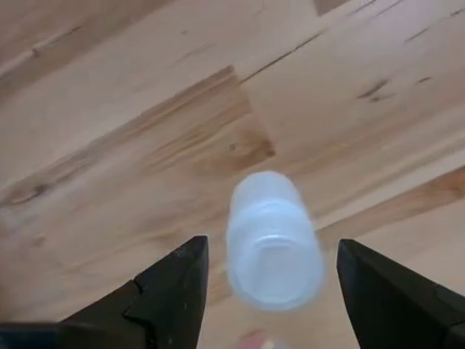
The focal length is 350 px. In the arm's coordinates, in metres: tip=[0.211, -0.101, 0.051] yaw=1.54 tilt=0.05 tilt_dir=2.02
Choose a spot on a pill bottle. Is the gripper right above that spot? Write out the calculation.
Pill bottle: at (272, 245)
Going straight down, the gripper lands at: (277, 254)
Gap right in the picture ≈ -0.001 m
Gap up in the picture ≈ 0.003 m
Picture right, in the arm's axes = (cos(yaw), sin(yaw)) = (cos(1.54), sin(1.54)) = (0.031, 1.000)
Picture up, in the arm's axes = (-sin(yaw), cos(yaw)) = (-1.000, 0.031)
Move = gap right × picture right + gap up × picture up = -0.001 × (0.031, 1.000) + 0.003 × (-1.000, 0.031) = (-0.003, -0.001) m
Goal = tip + move = (0.211, -0.101) + (-0.003, -0.001) = (0.208, -0.102) m
Length of the move = √((-0.003)² + (-0.001)²) = 0.003 m
Lined up (within 0.02 m)? 0.003 < 0.02, so yes
